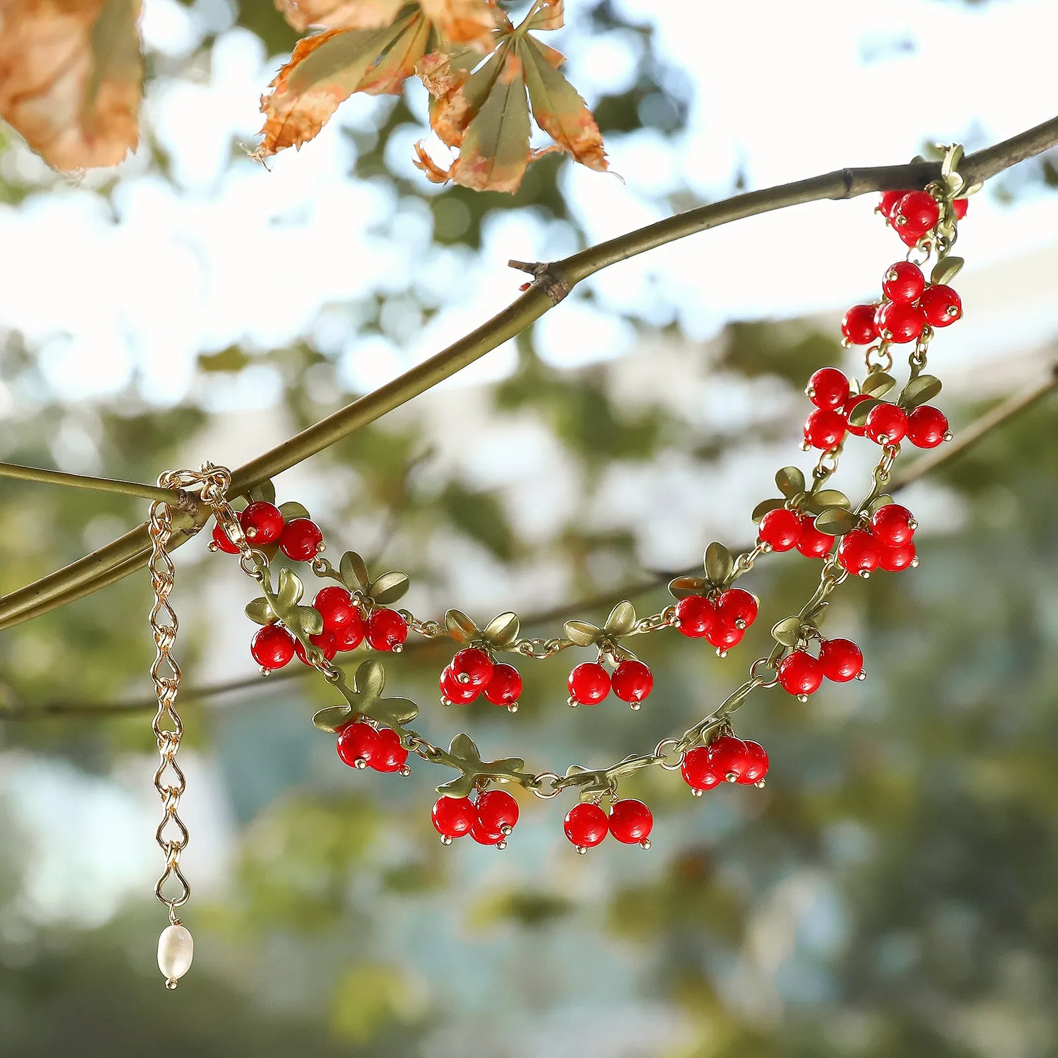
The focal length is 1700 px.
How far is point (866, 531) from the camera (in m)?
0.266
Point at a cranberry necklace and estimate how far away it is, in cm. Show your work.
Location: (613, 660)
Edges: (163, 807), (944, 419)
Size in the image = √((944 - 163)² + (807 - 419)²) = 872 px
Real size ≈ 13.5 cm
Depth = focal length · real size / size in the image = 1700 · 13.5 / 872 = 26.3 cm
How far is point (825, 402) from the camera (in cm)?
27.8
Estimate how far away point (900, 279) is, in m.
0.264
